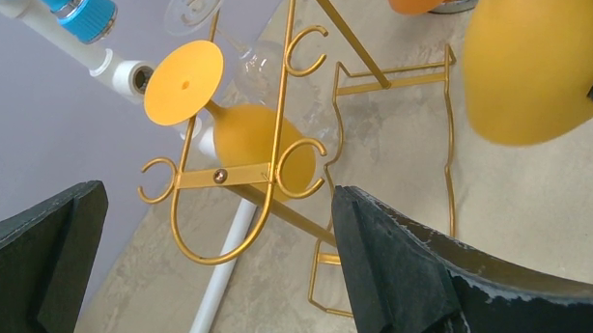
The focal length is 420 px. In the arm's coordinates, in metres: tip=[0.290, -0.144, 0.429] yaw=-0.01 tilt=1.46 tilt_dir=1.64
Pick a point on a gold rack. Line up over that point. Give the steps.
Gold rack: at (237, 178)
Going straight down, the gripper lands at: (455, 327)
Gap right in the image ~ -0.049 m
Gap up in the image ~ 0.053 m
Image right, in the arm's axes = (cos(yaw), sin(yaw)) = (cos(-0.01), sin(-0.01)) = (1.000, -0.010)
Image up, in the arm's axes = (-sin(yaw), cos(yaw)) = (0.010, 1.000)
Move = gap right * image right + gap up * image up = -0.049 * (1.000, -0.010) + 0.053 * (0.010, 1.000) = (-0.048, 0.053) m
Goal = tip + move = (0.290, -0.144) + (-0.048, 0.053) = (0.242, -0.091) m
Distance to move = sqrt((-0.048)**2 + 0.053**2) = 0.072 m
Lined up to begin with (within 0.02 m)? 0.072 >= 0.02, so no
